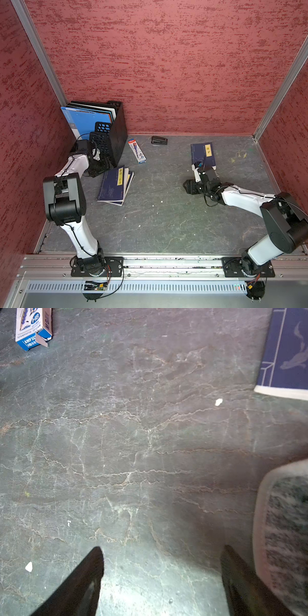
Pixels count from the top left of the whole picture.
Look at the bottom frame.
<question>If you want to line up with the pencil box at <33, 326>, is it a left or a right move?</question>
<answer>left</answer>
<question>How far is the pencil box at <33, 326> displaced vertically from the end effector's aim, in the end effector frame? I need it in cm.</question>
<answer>up 13.5</answer>
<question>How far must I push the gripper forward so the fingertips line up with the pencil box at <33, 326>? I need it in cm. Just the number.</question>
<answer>22.8</answer>
